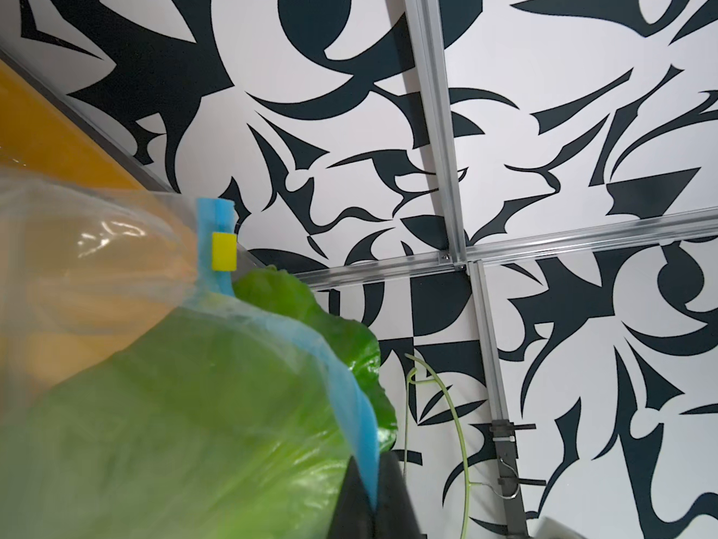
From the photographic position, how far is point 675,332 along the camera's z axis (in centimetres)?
62.6

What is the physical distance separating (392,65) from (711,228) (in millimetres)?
682

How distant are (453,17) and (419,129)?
5.63 inches

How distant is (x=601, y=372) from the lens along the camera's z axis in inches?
25.02

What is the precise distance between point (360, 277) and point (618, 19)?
60.0 cm

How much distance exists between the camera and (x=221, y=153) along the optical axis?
20.46 inches

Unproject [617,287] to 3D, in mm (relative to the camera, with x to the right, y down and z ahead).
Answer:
(491, 32, 680)

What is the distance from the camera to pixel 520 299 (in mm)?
723

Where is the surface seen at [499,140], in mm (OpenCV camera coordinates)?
(197, -169, 504)

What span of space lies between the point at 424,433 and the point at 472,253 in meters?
0.349

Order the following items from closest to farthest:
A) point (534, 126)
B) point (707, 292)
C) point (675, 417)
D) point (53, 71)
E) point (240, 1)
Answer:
1. point (240, 1)
2. point (53, 71)
3. point (534, 126)
4. point (675, 417)
5. point (707, 292)

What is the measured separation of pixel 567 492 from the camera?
0.585 meters

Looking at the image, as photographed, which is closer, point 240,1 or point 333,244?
point 240,1

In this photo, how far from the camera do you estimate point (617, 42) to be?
1.255ft

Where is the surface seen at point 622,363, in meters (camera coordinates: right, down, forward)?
(0.465, 0.155, 0.632)

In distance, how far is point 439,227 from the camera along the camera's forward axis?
70.6cm

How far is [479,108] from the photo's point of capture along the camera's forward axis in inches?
18.00

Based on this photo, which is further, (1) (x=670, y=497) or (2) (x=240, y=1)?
(1) (x=670, y=497)

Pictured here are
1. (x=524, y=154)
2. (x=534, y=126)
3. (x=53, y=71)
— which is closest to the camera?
(x=53, y=71)

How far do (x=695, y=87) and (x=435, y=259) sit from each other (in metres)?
0.470

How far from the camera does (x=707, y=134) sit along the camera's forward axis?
49.8cm

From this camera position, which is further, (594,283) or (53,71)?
(594,283)

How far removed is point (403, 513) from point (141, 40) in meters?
0.466
